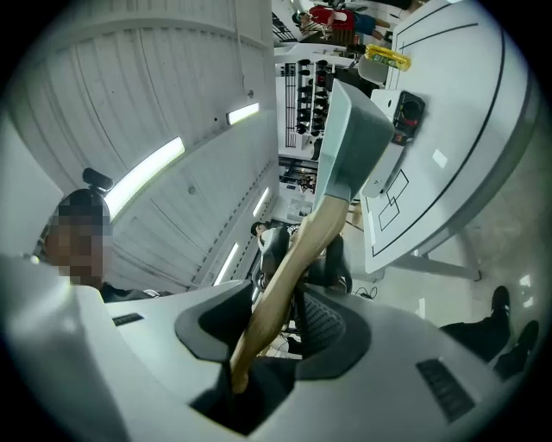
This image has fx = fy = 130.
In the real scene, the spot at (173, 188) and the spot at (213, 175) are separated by 0.907 m, point to point.
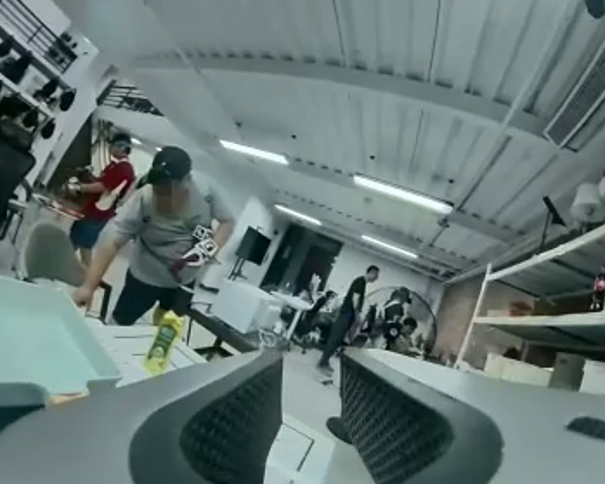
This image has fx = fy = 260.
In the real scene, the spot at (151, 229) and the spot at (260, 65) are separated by 2.048 m, point to point.
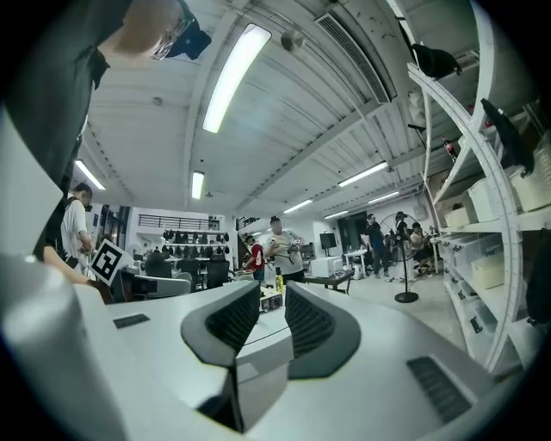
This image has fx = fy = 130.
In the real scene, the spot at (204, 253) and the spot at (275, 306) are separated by 3.578 m, point to point.
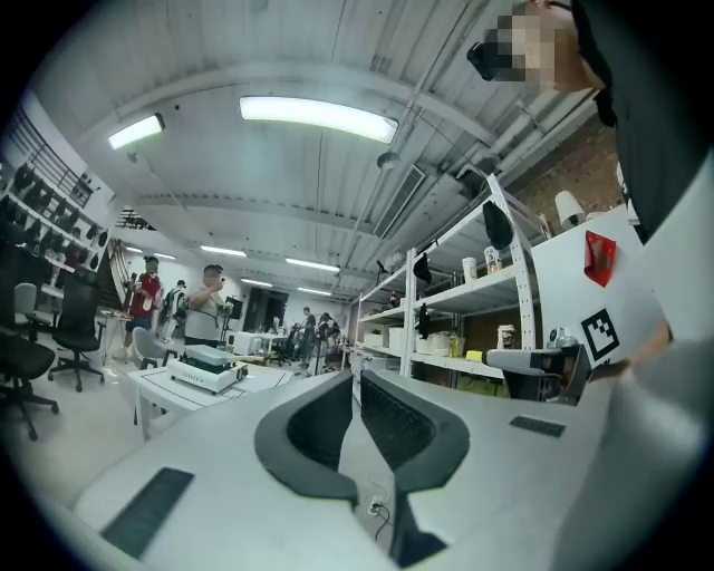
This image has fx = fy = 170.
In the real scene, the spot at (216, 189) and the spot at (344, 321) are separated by 5.047 m, point to point.
